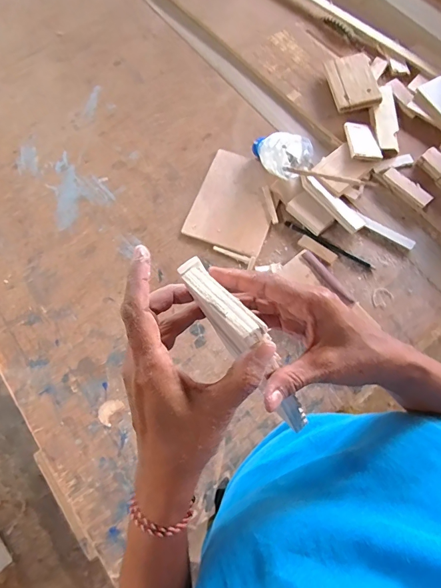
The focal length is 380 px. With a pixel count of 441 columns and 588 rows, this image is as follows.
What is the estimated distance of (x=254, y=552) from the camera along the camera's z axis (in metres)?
0.241

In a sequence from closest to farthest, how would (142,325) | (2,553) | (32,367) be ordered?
1. (142,325)
2. (32,367)
3. (2,553)

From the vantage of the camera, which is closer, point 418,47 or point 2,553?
point 418,47

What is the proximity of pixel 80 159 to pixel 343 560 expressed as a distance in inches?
26.09

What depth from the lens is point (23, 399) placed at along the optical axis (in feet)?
1.723

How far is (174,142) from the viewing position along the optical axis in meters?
0.671

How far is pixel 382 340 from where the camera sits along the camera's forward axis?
0.873ft

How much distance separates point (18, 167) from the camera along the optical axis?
656 millimetres

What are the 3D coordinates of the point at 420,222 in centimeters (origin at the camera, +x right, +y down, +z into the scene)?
(31.4, -11.2, 60.3)

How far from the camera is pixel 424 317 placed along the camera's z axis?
552 mm

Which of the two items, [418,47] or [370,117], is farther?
[418,47]

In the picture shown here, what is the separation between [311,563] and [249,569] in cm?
4.3

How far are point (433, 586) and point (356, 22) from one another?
2.849 feet

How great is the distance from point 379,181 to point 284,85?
10.00 inches

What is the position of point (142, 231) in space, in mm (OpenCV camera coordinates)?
(-123, -100, 612)

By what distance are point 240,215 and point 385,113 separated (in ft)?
0.990

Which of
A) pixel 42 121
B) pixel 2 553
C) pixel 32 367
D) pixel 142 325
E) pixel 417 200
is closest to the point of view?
pixel 142 325

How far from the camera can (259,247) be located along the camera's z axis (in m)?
0.596

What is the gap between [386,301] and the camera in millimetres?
561

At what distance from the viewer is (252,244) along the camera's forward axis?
23.52 inches

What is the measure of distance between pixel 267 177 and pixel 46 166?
375 millimetres

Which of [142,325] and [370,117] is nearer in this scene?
[142,325]

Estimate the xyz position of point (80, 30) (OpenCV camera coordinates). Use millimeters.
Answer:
(-279, -524, 765)
